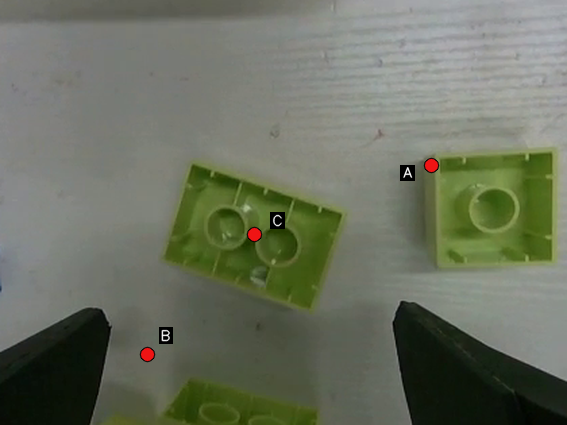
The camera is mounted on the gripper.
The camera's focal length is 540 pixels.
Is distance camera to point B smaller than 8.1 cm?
no
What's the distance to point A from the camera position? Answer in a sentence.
I'd say 15.8 cm.
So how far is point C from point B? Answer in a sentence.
My estimate is 6.2 cm.
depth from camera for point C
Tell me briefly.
Looks like 15.8 cm.
